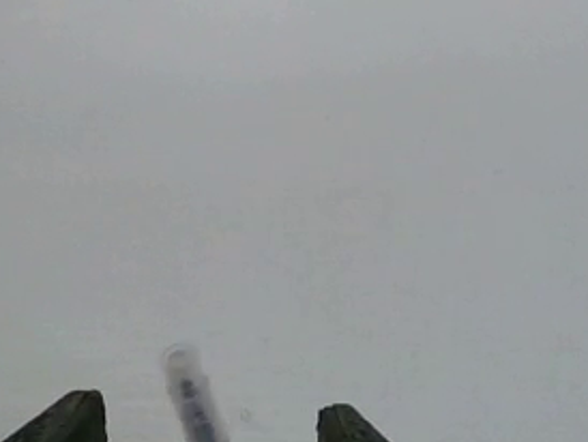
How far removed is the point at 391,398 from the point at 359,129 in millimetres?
133

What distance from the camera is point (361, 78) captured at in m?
0.429

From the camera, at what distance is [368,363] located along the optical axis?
0.359 metres

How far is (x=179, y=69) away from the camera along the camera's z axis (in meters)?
0.422

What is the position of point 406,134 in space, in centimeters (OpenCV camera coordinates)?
(5.3, -4.0, 41.6)

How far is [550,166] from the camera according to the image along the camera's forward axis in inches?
16.30

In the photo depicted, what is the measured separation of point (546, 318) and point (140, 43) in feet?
0.768

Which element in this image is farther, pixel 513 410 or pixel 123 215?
pixel 123 215

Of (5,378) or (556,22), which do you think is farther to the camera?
(556,22)

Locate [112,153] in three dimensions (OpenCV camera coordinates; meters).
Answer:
(-0.085, -0.031, 0.397)

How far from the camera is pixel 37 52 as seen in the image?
0.420m

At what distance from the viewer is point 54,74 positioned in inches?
16.35

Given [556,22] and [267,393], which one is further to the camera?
[556,22]

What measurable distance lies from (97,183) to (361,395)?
0.154 meters

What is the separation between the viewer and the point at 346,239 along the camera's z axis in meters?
0.386

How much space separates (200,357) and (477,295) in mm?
126

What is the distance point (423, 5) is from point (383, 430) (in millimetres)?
226

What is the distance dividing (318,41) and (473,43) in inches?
3.08

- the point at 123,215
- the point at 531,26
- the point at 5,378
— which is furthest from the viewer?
the point at 531,26

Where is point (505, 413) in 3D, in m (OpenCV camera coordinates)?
(0.089, 0.081, 0.354)

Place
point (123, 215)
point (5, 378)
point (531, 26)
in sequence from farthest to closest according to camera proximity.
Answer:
point (531, 26) > point (123, 215) > point (5, 378)

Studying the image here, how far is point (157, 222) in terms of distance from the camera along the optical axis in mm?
382

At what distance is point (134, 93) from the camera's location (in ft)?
1.357
